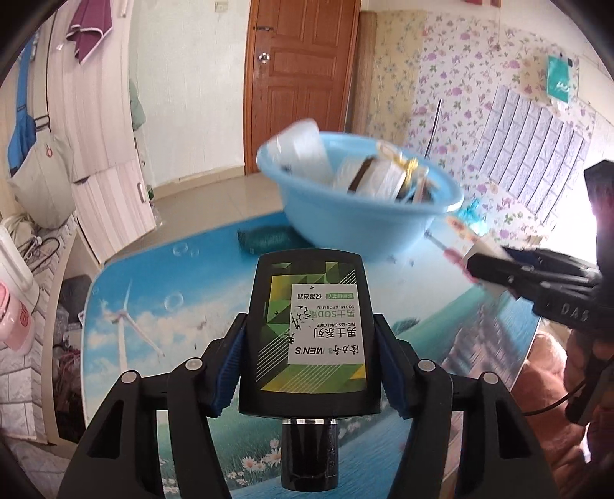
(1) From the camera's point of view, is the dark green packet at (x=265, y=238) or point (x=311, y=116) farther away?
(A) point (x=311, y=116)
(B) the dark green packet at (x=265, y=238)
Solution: (A)
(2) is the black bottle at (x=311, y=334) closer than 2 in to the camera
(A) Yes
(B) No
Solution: (B)
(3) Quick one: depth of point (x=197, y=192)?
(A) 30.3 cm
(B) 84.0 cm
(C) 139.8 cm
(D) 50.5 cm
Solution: (C)
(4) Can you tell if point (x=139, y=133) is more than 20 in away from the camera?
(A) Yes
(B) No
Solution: (A)
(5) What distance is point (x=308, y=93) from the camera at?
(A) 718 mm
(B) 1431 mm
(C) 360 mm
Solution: (B)
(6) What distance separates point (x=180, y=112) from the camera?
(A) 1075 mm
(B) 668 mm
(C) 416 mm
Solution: (A)
